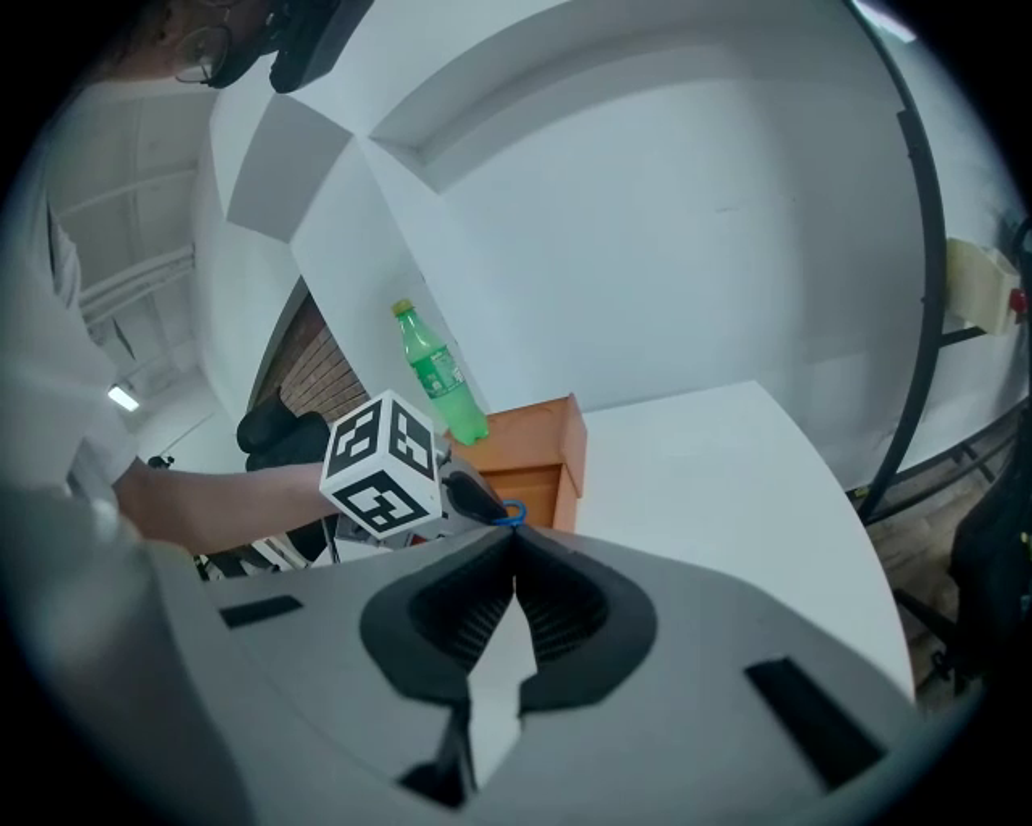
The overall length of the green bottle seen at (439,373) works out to 9 inches.
